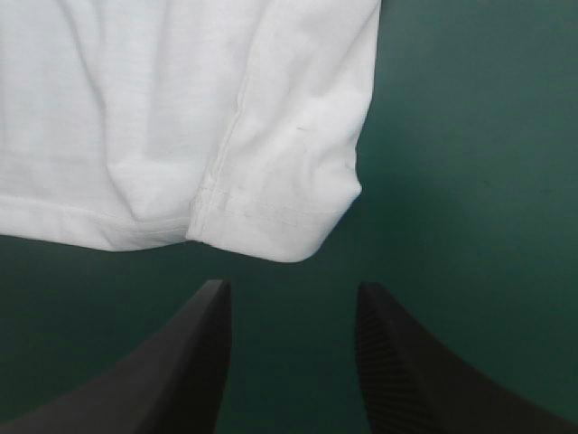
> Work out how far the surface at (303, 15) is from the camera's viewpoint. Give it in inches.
About 7.6 in.
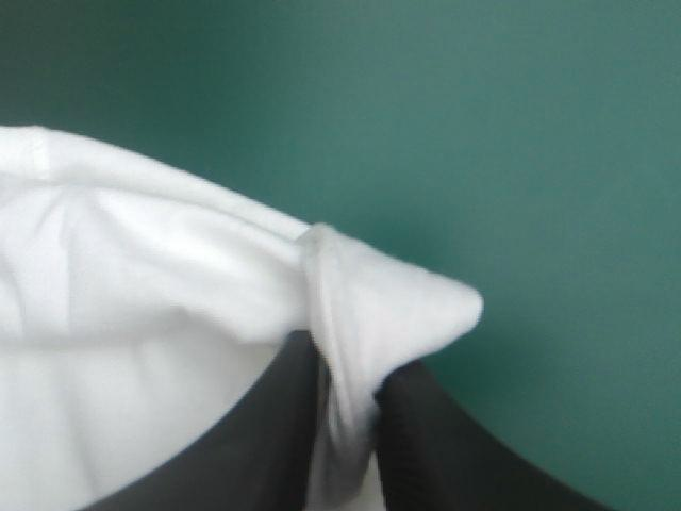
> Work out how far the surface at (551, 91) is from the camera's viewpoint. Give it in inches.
About 6.5 in.
